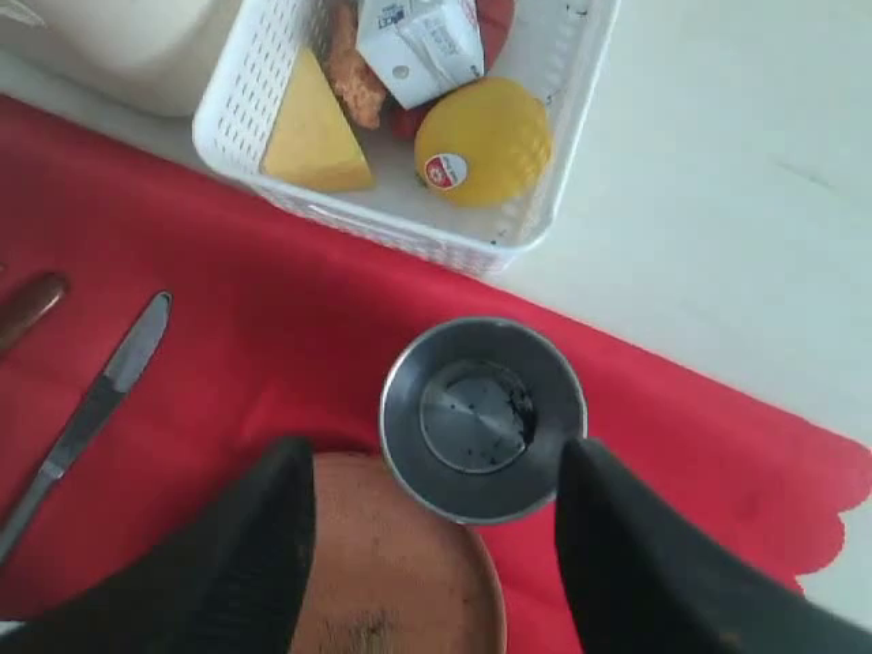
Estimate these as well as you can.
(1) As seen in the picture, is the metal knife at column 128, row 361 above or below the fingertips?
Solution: In the picture, the metal knife at column 128, row 361 is above the fingertips.
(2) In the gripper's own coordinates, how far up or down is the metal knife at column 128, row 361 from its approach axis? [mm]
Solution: It's 74 millimeters down.
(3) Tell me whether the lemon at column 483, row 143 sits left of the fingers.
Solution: no
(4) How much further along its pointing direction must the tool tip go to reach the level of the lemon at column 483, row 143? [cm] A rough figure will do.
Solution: 20 centimeters ahead.
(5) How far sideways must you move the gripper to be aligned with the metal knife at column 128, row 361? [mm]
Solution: My estimate is 152 millimeters to the left.
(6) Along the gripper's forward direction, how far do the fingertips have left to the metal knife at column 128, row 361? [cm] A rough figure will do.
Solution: Roughly 21 centimeters.
